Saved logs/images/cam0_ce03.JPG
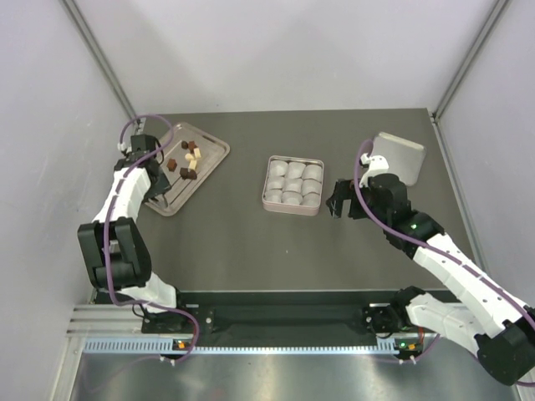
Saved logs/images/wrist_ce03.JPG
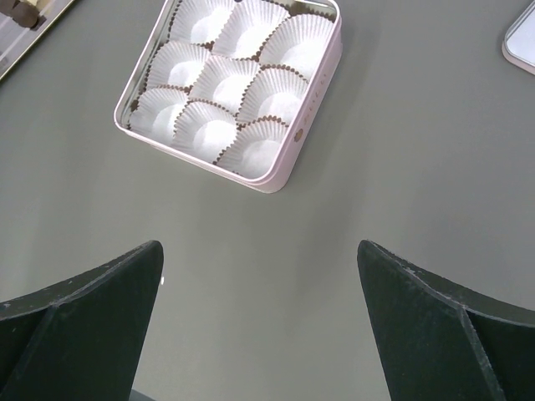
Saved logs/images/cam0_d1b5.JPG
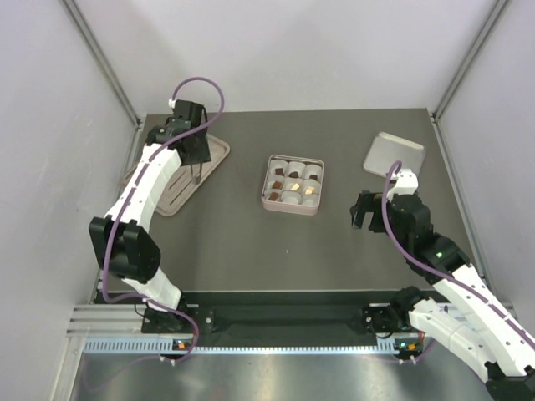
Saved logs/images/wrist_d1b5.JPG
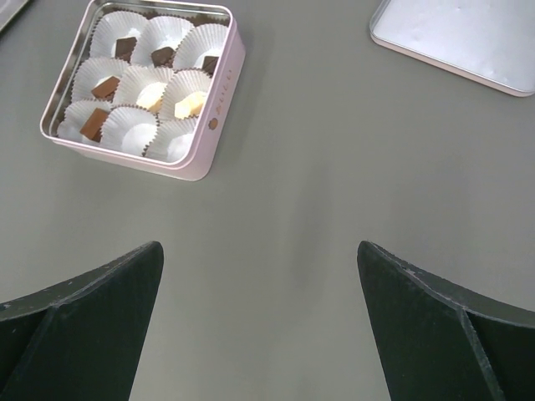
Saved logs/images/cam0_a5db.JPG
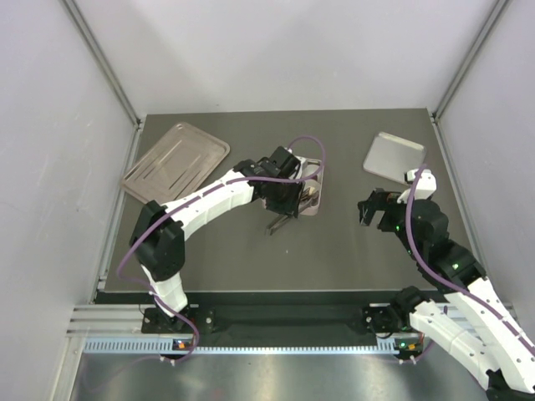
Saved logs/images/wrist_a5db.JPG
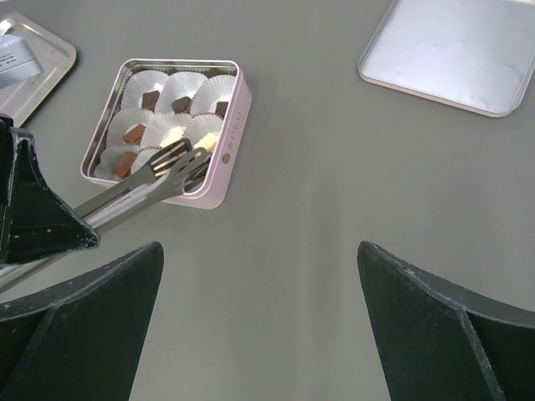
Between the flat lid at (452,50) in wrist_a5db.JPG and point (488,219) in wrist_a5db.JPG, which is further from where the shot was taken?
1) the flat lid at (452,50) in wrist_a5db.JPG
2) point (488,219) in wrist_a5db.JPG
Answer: 1)
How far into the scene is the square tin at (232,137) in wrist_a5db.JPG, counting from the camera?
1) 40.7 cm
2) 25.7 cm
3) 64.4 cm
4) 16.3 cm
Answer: 1)
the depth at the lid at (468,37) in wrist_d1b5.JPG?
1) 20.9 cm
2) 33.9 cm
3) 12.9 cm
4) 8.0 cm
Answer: 2)
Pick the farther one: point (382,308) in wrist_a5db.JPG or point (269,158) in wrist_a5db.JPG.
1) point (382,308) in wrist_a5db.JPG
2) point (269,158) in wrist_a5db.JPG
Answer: 2)
